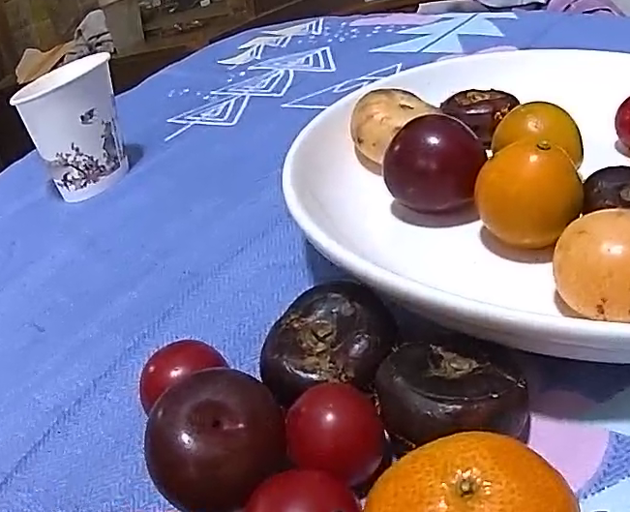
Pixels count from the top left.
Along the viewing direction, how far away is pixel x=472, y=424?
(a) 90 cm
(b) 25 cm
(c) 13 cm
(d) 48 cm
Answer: (c) 13 cm
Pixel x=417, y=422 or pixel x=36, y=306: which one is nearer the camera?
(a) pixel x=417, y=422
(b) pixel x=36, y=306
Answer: (a) pixel x=417, y=422
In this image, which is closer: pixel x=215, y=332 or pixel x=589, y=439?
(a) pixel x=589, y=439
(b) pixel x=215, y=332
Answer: (a) pixel x=589, y=439
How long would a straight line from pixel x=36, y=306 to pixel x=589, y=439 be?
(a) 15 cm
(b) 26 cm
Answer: (b) 26 cm
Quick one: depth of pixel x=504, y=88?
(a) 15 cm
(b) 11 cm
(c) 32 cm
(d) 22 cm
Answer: (c) 32 cm
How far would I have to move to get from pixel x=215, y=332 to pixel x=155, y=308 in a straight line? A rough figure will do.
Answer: 4 cm
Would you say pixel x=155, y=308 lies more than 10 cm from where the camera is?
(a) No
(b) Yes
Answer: (b) Yes
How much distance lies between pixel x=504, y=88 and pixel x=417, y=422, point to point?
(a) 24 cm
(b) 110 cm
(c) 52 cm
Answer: (a) 24 cm
